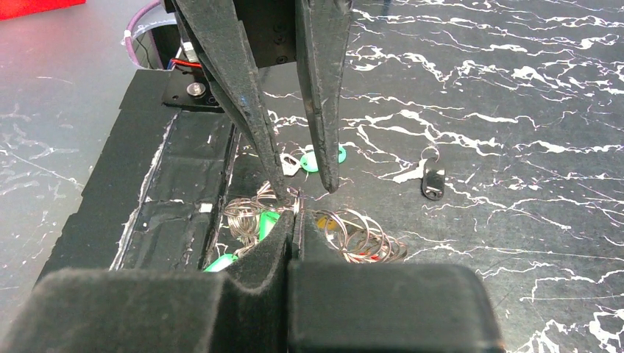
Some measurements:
Input: Does the spot at pixel (541, 198) lie beyond 15 cm of the camera?
[a] Yes [b] No
Output: [a] Yes
Input: How far is the spot at pixel (102, 23) from me, looking through this camera?
[a] 22 cm [b] 12 cm [c] 41 cm [d] 6 cm
Output: [c] 41 cm
Input: Depth ordering question: the spot at pixel (363, 165) in front of the spot at pixel (79, 40) relative to the camera?
[a] Yes [b] No
Output: [a] Yes
